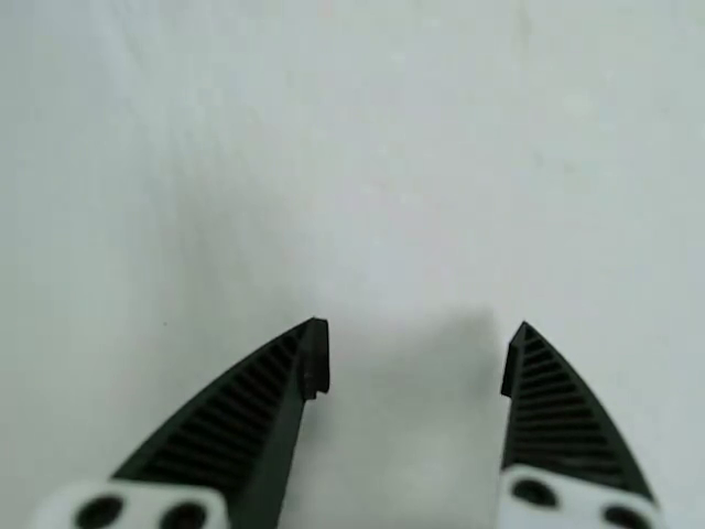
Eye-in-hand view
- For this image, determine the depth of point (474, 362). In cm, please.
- It's about 13.6 cm away.
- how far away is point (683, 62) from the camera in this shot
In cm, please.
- The depth is 12.1 cm.
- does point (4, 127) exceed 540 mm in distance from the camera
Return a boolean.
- false
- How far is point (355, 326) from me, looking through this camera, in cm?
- That's 15.0 cm.
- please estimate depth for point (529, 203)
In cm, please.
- That's 13.3 cm.
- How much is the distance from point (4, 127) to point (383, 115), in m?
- Somewhere around 0.177 m.
